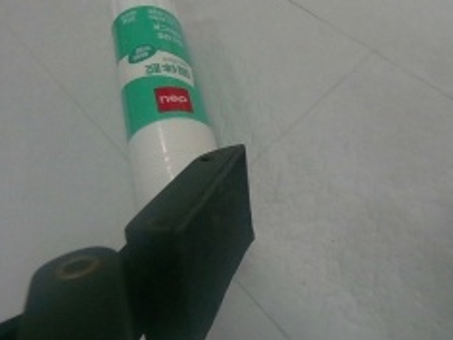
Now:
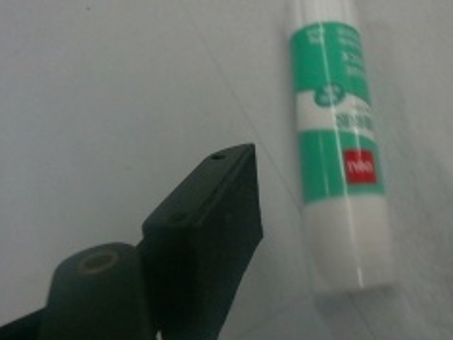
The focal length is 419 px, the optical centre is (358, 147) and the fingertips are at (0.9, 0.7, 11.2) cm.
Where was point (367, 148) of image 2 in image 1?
[181, 87]
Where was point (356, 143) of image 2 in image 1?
[167, 82]
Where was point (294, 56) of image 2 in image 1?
[114, 39]
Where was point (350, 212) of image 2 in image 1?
[161, 131]
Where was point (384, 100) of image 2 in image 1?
[215, 71]
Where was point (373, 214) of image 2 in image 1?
[187, 132]
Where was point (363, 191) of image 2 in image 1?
[176, 116]
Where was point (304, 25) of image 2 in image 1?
[119, 14]
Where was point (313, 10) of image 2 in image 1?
[126, 2]
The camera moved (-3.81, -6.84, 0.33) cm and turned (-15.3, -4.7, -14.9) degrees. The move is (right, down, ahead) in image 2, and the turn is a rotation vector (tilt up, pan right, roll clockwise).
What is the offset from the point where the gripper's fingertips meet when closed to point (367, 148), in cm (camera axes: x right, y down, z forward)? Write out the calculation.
In image 1: (181, 87)
Lens distortion: small
With the camera's turn undone = (181, 87) rotated by (15.3, 4.7, 14.9) degrees = (243, -73)
Disparity in y = -73 - 148 = -221 px
Pixels from centre = -73 - 147 = -220 px
Depth = (focal length * move down - pixels from centre * move ahead) / disparity = (419 * (-6.84) - (-220) * 0.33) / (-221) = (-2865.96 - (-72.6)) / (-221) = -2793.36 / (-221) = 12.6 cm
Right of the camera = (x - centre x) * depth / focal length = (367 - 358) * 12.6 / 419 = 0.3 cm
Down from the camera = (y - centre y) * depth / focal length = (148 - 147) * 12.6 / 419 = 0.0 cm
Offset = (right, down, depth) - fingertips = (0.3, 0.0, 12.6) - (0.9, 0.7, 11.2) = (-0.6, -0.7, 1.4) cm
Between the fingers? no
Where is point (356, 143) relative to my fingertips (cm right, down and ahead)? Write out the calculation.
In image 1: (167, 82)
Lens distortion: small
With the camera's turn undone = (167, 82) rotated by (15.3, 4.7, 14.9) degrees = (230, -83)
Disparity in y = -83 - 143 = -226 px
Pixels from centre = -83 - 147 = -230 px
Depth = (focal length * move down - pixels from centre * move ahead) / disparity = (419 * (-6.84) - (-230) * 0.33) / (-226) = (-2865.96 - (-75.9)) / (-226) = -2790.06 / (-226) = 12.3 cm
Right of the camera = (x - centre x) * depth / focal length = (356 - 358) * 12.3 / 419 = -0.1 cm
Down from the camera = (y - centre y) * depth / focal length = (143 - 147) * 12.3 / 419 = -0.1 cm
Offset = (right, down, depth) - fingertips = (-0.1, -0.1, 12.3) - (0.9, 0.7, 11.2) = (-1.0, -0.8, 1.1) cm
Between the fingers? maybe
